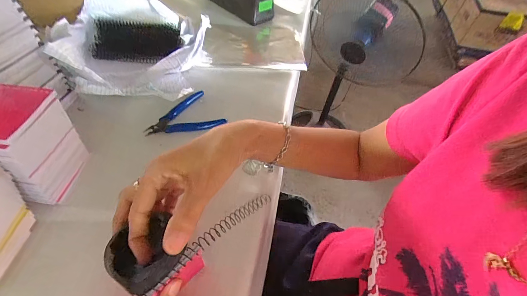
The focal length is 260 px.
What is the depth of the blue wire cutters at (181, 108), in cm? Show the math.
Edges: (145, 131), (227, 121)
Actual span: about 12.9 cm
Span in pixels = sqrt((227 - 145)^2 + (131 - 121)^2) = 83 px
Distance = focal length * actual span / span in pixels = 260 * 12.9 / 83 = 40.4 cm
